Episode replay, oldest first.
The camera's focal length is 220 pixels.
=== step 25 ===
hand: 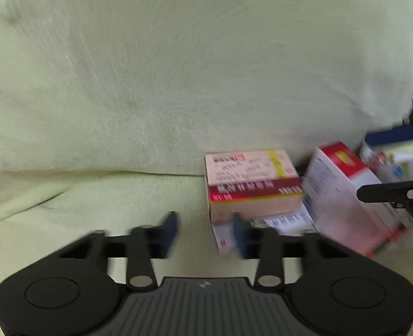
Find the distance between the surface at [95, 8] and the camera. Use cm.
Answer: Looks like 13.7 cm.
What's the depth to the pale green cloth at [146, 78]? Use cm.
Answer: Depth: 19.7 cm.
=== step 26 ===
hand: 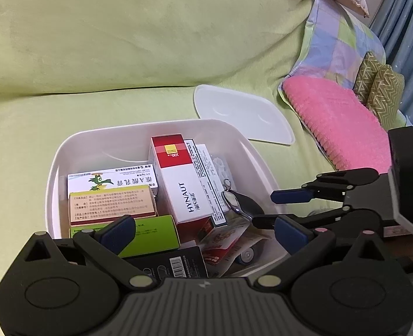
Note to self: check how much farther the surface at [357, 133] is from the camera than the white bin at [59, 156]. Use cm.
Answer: About 36.0 cm further away.
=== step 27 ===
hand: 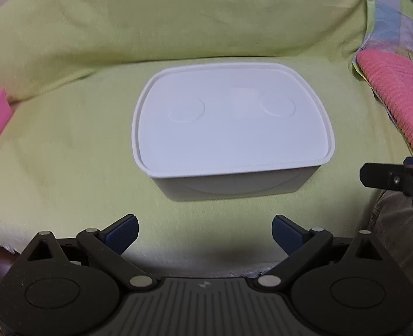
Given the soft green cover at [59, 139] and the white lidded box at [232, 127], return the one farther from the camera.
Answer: The soft green cover is further away.
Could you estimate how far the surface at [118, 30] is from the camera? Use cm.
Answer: About 50.3 cm from the camera.
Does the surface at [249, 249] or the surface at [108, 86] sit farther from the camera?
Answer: The surface at [108, 86] is the farther one.
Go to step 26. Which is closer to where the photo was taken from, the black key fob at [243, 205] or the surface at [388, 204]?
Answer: The closer one is the surface at [388, 204].
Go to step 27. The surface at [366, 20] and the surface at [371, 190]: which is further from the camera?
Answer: The surface at [366, 20] is farther.
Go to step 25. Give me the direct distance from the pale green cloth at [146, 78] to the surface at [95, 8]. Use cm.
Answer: About 9.0 cm.
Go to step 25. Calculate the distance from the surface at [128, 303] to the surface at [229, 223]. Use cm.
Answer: approx 20.5 cm
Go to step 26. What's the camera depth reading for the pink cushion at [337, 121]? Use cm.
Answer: Depth: 58.7 cm.
